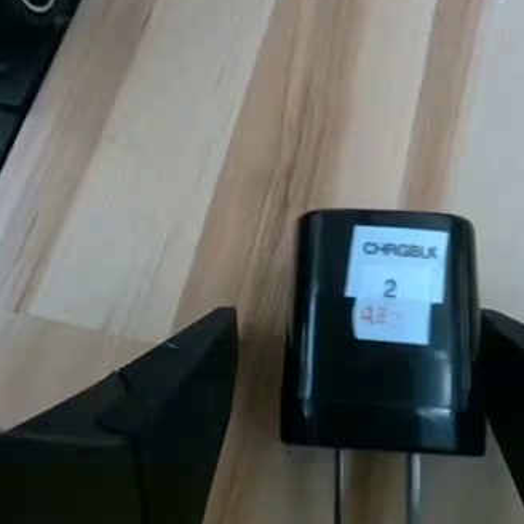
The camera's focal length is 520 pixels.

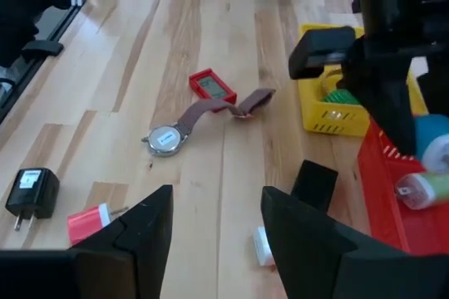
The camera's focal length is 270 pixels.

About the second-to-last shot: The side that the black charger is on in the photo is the right.
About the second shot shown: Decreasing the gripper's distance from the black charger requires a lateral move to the left.
